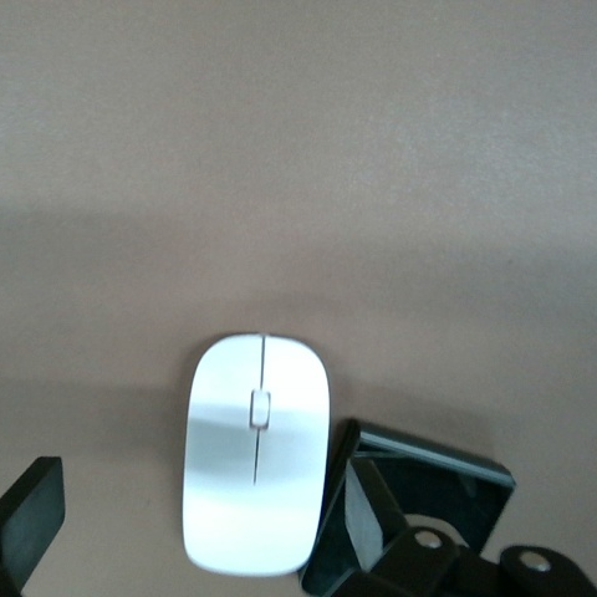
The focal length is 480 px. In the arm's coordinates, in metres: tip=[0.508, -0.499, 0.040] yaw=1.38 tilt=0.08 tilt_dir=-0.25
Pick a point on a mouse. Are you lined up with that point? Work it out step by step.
Mouse: pixel (255, 470)
Where the gripper would land: (209, 450)
Gap right in the picture ≈ 0.018 m
Gap up in the picture ≈ -0.009 m
Picture right, in the arm's axes = (cos(yaw), sin(yaw)) = (cos(1.38), sin(1.38)) = (0.190, 0.982)
Picture up, in the arm's axes = (-sin(yaw), cos(yaw)) = (-0.982, 0.190)
Move = gap right × picture right + gap up × picture up = 0.018 × (0.190, 0.982) + (-0.009) × (-0.982, 0.190) = (0.012, 0.016) m
Goal = tip + move = (0.508, -0.499) + (0.012, 0.016) = (0.520, -0.483) m
Distance to move = √(0.012² + 0.016²) = 0.02000 m
Lined up (within 0.02 m)? 0.02000 ≥ 0.02, so no
